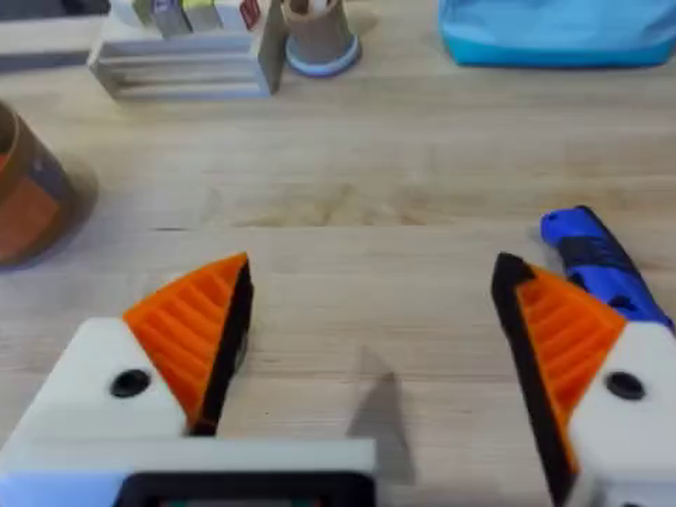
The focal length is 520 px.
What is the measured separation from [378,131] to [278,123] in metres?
0.105

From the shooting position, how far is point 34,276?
0.489m

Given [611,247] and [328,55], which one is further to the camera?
[328,55]

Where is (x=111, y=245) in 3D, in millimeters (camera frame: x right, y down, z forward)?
(-210, -7, 492)

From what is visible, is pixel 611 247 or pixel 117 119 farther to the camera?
pixel 117 119

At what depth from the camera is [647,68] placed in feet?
1.604

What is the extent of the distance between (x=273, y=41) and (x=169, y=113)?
5.33 inches

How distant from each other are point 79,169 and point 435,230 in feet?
1.212

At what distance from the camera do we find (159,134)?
0.548 meters

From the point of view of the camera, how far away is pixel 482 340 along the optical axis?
0.395m

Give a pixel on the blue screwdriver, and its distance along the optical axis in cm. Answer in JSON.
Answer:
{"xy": [602, 268], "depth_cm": 36.7}

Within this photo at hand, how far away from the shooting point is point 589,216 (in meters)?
0.390

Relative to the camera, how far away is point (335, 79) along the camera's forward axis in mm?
547

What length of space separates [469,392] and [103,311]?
1.039ft

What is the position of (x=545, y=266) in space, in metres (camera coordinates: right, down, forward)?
(0.170, 0.011, 0.412)

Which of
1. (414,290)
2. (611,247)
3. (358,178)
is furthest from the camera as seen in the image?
(358,178)

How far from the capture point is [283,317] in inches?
16.96

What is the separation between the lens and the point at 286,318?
43.0 cm
